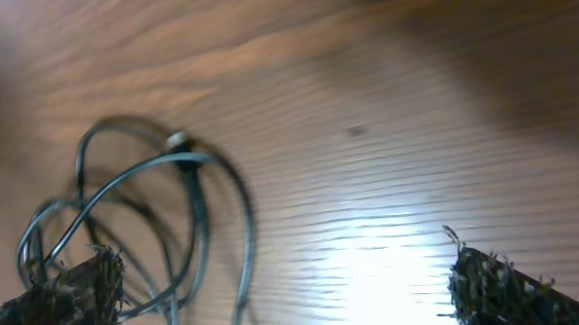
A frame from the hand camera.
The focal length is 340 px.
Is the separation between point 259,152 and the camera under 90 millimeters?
No.

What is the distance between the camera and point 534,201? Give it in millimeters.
144 millimeters.

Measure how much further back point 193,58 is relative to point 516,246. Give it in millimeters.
54 millimeters.

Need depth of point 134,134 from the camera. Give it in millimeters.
238 millimeters.

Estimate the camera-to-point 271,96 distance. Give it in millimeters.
187 millimeters.

